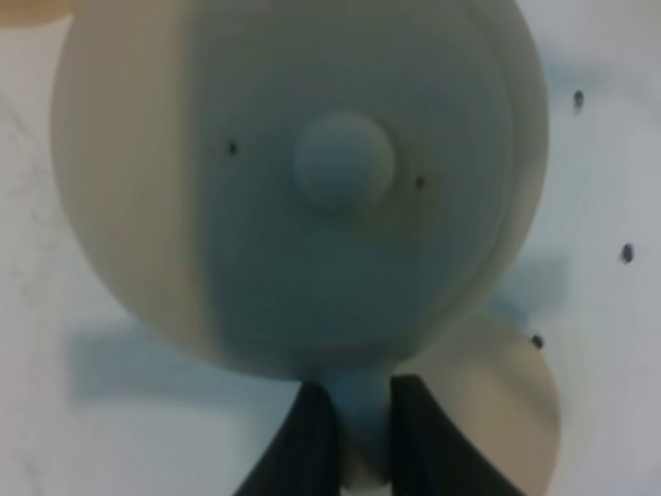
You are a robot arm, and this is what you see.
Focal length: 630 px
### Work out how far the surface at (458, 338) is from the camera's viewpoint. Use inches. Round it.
Around 9 in

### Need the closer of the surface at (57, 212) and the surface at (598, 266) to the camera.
The surface at (57, 212)

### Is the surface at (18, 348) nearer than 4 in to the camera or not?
Nope

